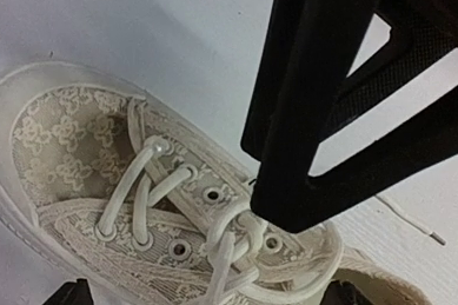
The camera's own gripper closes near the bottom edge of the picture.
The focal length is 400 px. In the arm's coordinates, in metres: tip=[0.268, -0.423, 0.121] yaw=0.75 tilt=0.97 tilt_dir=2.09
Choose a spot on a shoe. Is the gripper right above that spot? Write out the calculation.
Shoe: at (100, 178)
Going straight down, the gripper lands at: (166, 297)
Gap right in the image ≈ -0.029 m
Gap up in the image ≈ 0.053 m
Image right, in the arm's axes = (cos(yaw), sin(yaw)) = (cos(0.75), sin(0.75)) = (0.732, 0.682)
Image up, in the arm's axes = (-sin(yaw), cos(yaw)) = (-0.682, 0.732)
Move = gap right · image right + gap up · image up = -0.029 · (0.732, 0.682) + 0.053 · (-0.682, 0.732) = (-0.057, 0.019) m
Target = tip + move = (0.268, -0.423) + (-0.057, 0.019) = (0.211, -0.404) m
Length of the move = √((-0.057)² + 0.019²) = 0.060 m
Lined up (within 0.02 m)? 0.060 ≥ 0.02, so no
